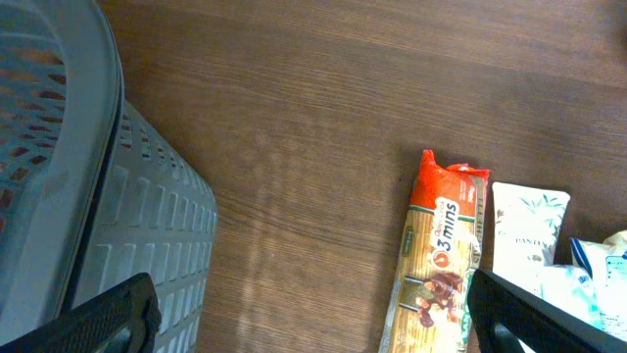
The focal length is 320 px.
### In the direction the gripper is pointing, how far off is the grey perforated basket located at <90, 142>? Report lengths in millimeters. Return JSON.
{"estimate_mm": 15}

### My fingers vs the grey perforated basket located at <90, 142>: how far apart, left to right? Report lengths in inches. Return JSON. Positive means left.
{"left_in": 2.5}

